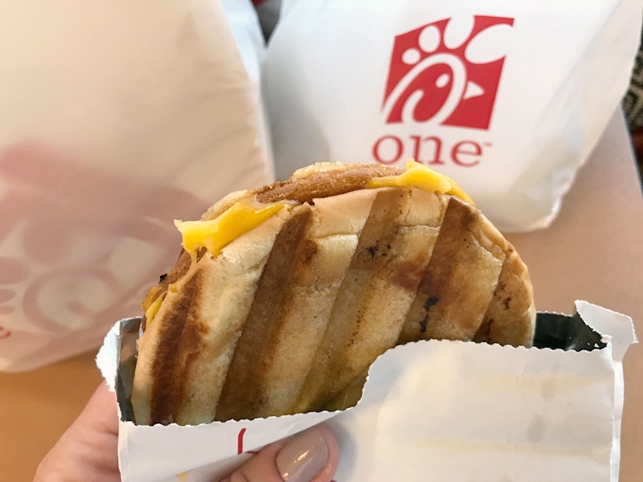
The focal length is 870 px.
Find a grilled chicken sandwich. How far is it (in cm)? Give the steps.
Position in the image: (321, 293)
Opposite edges: (138, 351), (501, 235)
Apparent size = √((501 - 138)² + (351 - 235)²) = 381 px
Actual size ≈ 10.0 cm
Depth = focal length · actual size / apparent size = 870 · 10.0 / 381 = 22.8 cm
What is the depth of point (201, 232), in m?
0.214
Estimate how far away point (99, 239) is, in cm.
30.5
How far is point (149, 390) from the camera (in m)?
0.228
